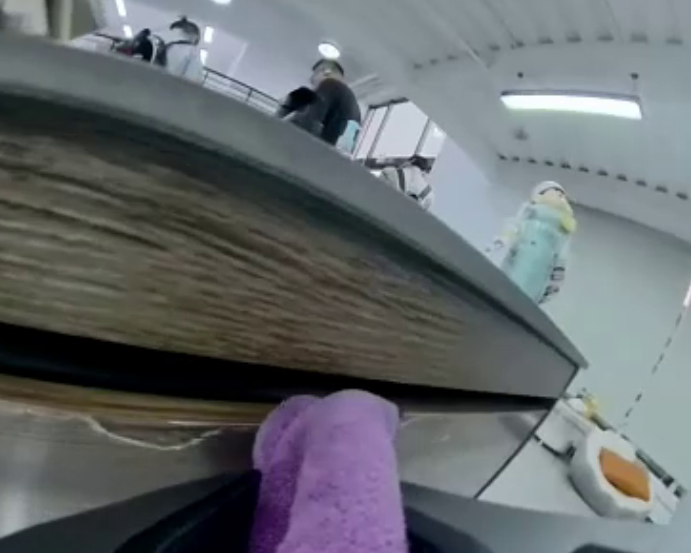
(1) Please tell me the depth of pixel (296, 229) as seen from the camera. Use centimeters.
Solution: 7.5 cm
(2) What's the length of the vector from pixel (104, 311) to pixel (262, 178) in centimeters?
Solution: 5.1 cm
(3) which of pixel (371, 317) and pixel (104, 311) does the camera see from farther away
Solution: pixel (371, 317)
